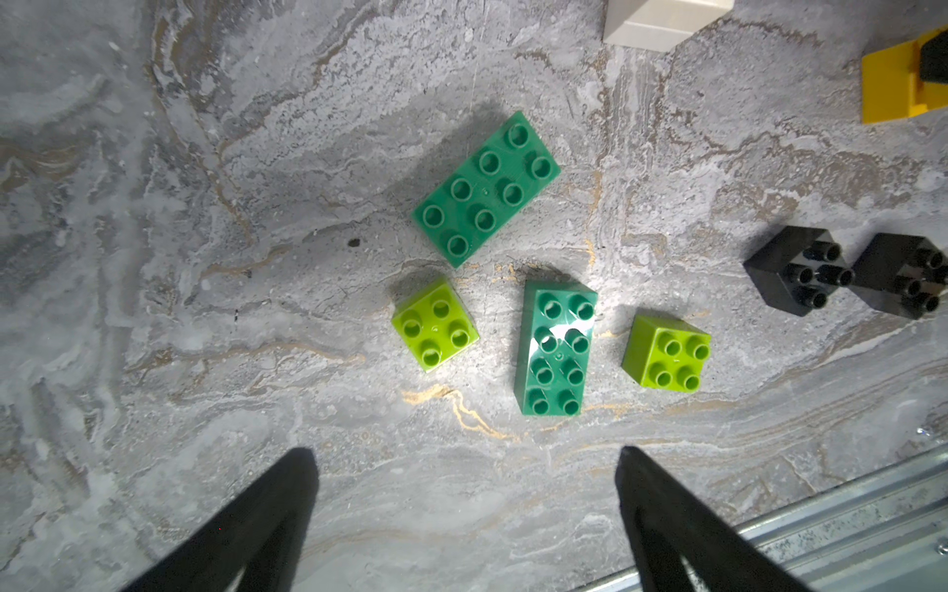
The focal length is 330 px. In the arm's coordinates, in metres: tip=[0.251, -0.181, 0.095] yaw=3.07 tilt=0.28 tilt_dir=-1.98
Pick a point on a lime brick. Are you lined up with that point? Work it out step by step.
Lime brick: at (432, 323)
Going straight down, the gripper lands at: (452, 351)
Gap right in the picture ≈ -0.010 m
Gap up in the picture ≈ 0.021 m
Picture right, in the arm's axes = (cos(yaw), sin(yaw)) = (cos(3.07), sin(3.07)) = (-0.997, 0.072)
Picture up, in the arm's axes = (-sin(yaw), cos(yaw)) = (-0.072, -0.997)
Move = gap right × picture right + gap up × picture up = -0.010 × (-0.997, 0.072) + 0.021 × (-0.072, -0.997) = (0.008, -0.022) m
Goal = tip + move = (0.251, -0.181) + (0.008, -0.022) = (0.259, -0.203) m
Length of the move = √(0.008² + (-0.022)²) = 0.023 m
Lined up (within 0.02 m)? 0.023 ≥ 0.02, so no
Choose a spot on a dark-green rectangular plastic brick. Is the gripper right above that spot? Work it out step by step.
Dark-green rectangular plastic brick: at (508, 171)
Going straight down, the gripper lands at: (452, 351)
Gap right in the picture ≈ 0.024 m
Gap up in the picture ≈ 0.084 m
Picture right, in the arm's axes = (cos(yaw), sin(yaw)) = (cos(3.07), sin(3.07)) = (-0.997, 0.072)
Picture up, in the arm's axes = (-sin(yaw), cos(yaw)) = (-0.072, -0.997)
Move = gap right × picture right + gap up × picture up = 0.024 × (-0.997, 0.072) + 0.084 × (-0.072, -0.997) = (-0.030, -0.082) m
Goal = tip + move = (0.251, -0.181) + (-0.030, -0.082) = (0.221, -0.263) m
Length of the move = √((-0.030)² + (-0.082)²) = 0.087 m
Lined up (within 0.02 m)? 0.087 ≥ 0.02, so no
